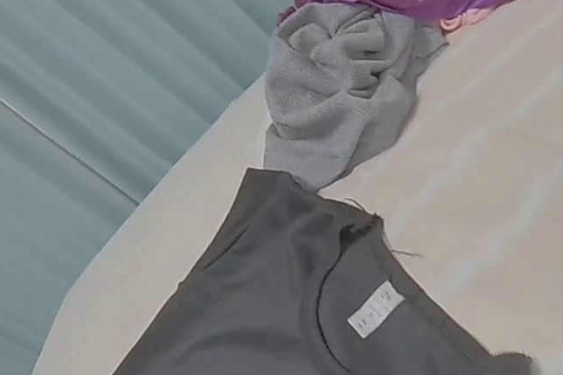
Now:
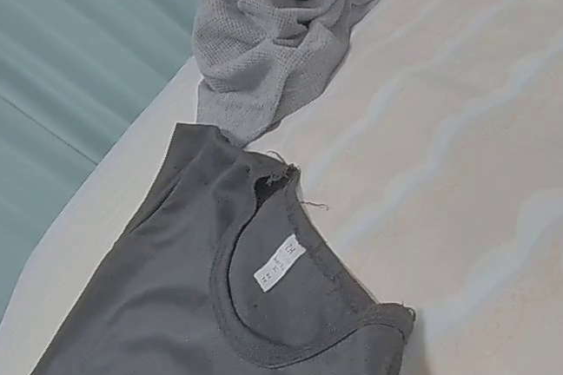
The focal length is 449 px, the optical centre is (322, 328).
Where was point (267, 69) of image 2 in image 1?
[342, 118]
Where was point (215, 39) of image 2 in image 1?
[287, 88]
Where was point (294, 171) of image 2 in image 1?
[377, 219]
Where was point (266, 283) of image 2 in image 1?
[363, 329]
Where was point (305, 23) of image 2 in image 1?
[376, 74]
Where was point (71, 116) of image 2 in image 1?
[114, 155]
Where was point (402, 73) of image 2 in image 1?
[481, 127]
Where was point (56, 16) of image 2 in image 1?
[101, 57]
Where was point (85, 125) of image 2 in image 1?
[127, 164]
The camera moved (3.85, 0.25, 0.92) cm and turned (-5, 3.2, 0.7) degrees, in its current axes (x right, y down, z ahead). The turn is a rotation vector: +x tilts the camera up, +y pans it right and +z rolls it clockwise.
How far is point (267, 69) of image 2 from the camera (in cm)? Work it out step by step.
Same point in image 1: (342, 118)
Lens distortion: too large to triangulate
Depth ≈ 32.2 cm
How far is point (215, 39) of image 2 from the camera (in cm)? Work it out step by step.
Same point in image 1: (287, 88)
Lens distortion: too large to triangulate
Depth ≈ 33.9 cm
